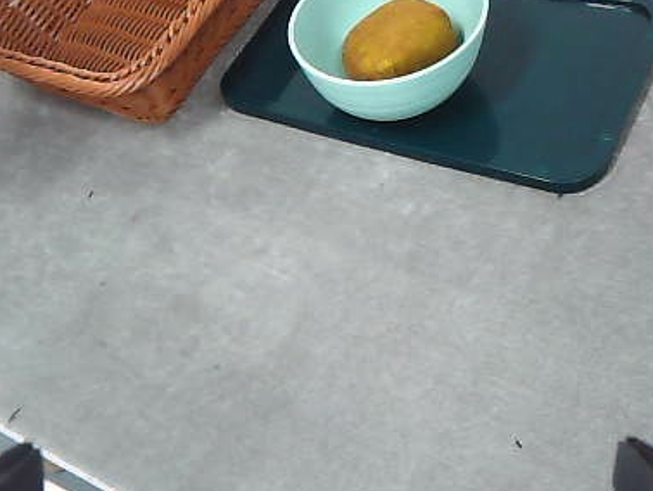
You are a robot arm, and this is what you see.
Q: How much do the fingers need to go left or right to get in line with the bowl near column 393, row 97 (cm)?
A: That's 3.7 centimeters right.
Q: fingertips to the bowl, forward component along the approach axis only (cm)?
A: Approximately 35.3 centimeters.
